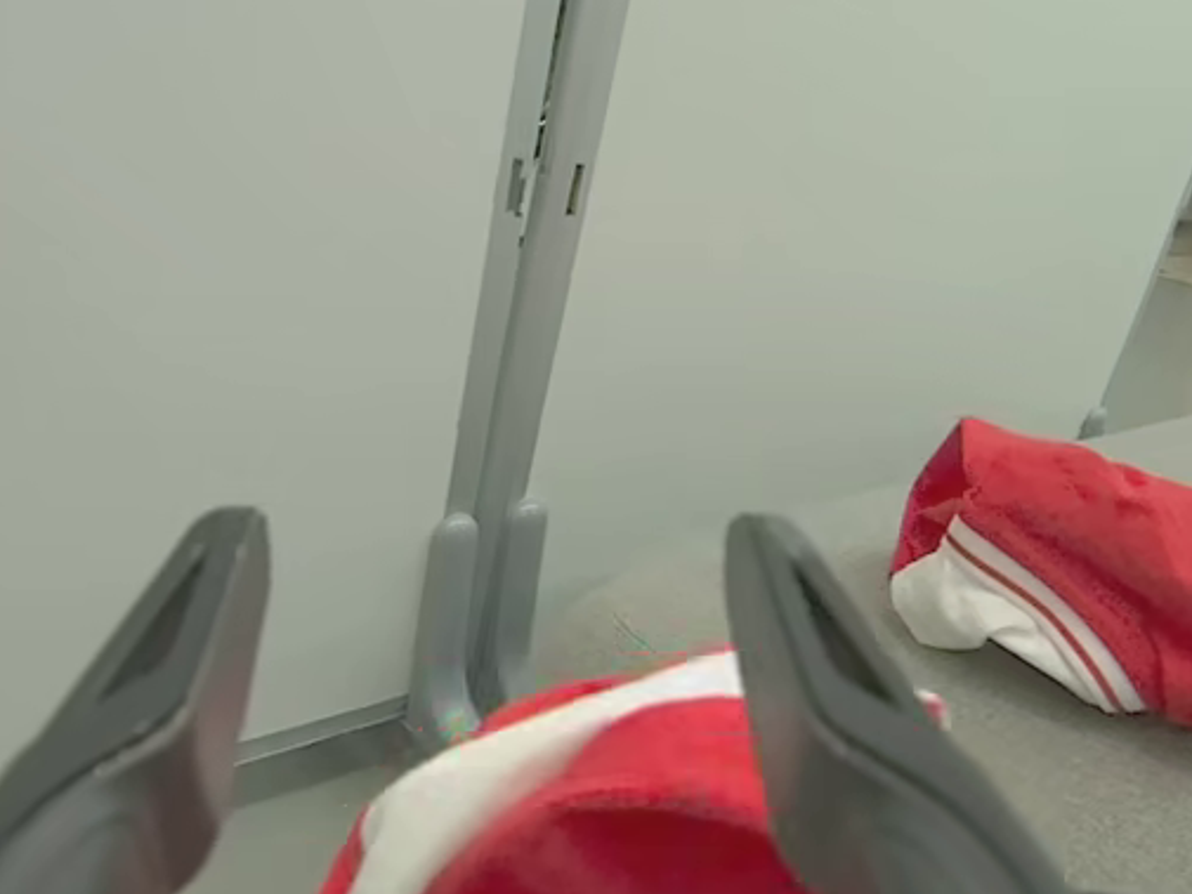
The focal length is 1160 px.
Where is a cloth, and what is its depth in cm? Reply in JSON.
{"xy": [1075, 562], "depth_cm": 47.5}
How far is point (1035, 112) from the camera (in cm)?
108.8
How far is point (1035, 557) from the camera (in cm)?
47.8
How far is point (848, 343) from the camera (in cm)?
107.1
